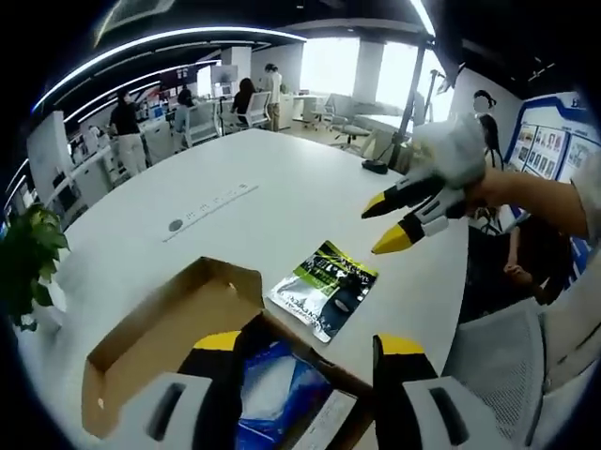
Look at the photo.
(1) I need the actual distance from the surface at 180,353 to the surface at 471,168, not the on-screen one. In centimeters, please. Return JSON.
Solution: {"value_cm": 40.1}
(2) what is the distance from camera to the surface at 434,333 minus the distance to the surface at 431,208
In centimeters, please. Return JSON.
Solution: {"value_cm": 7.3}
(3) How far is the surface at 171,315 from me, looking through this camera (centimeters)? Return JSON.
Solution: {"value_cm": 22.9}
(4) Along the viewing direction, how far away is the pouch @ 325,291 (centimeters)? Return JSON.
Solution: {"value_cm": 30.6}
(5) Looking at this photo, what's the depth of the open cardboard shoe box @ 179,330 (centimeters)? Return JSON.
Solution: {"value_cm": 20.7}
